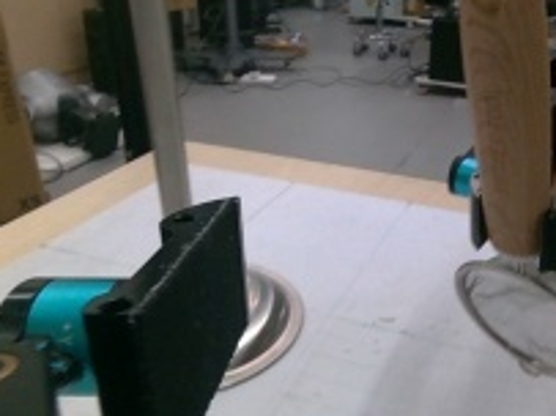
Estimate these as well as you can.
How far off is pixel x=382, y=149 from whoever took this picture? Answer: about 2.434 meters
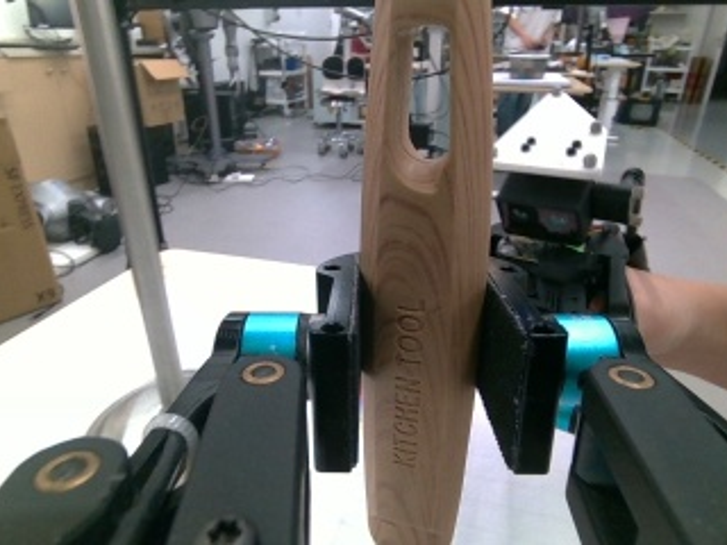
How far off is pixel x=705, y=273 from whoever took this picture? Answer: about 2.115 meters
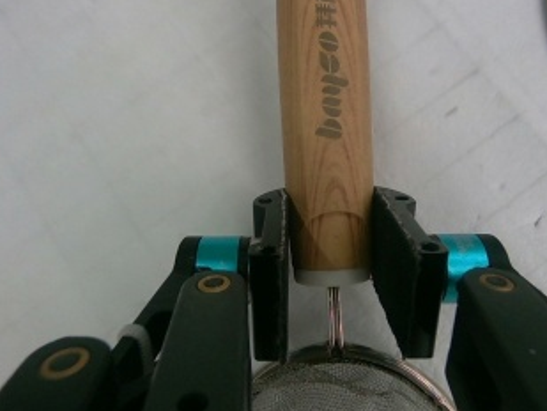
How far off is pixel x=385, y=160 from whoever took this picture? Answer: about 0.122 meters
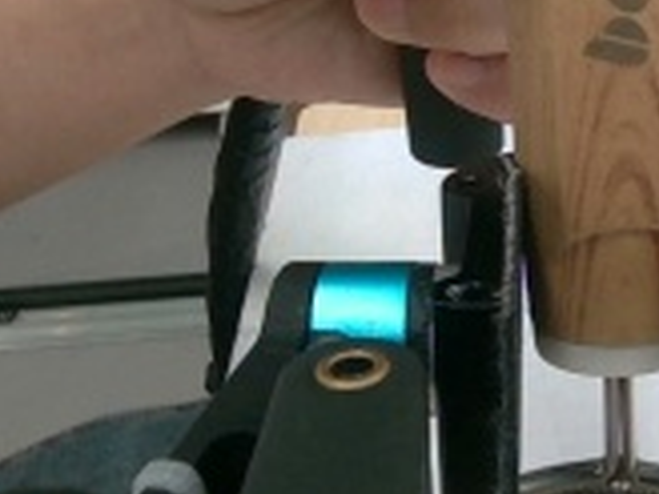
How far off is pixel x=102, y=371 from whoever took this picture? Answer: about 1.628 meters
